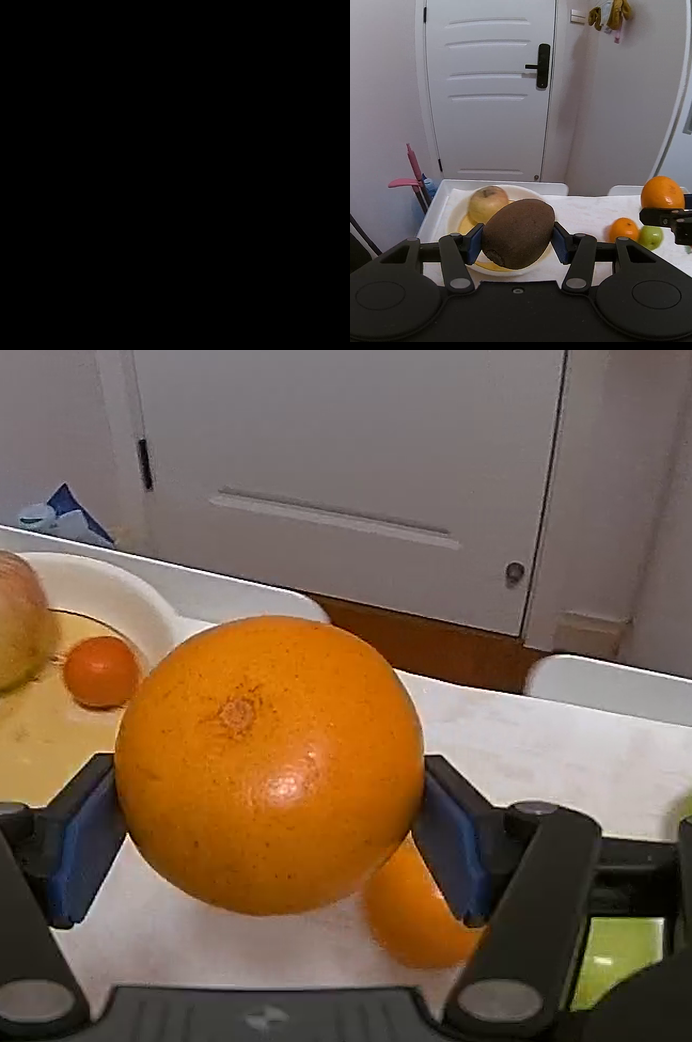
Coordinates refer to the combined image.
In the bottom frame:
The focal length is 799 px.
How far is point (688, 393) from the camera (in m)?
1.030
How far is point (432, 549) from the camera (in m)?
1.410
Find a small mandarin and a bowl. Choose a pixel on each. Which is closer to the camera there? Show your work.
Small mandarin: pixel (101, 670), depth ≈ 36.6 cm
Bowl: pixel (136, 583), depth ≈ 40.9 cm
Comparison: 36.6 < 40.9
Closer to the camera: small mandarin
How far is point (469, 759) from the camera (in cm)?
35.0
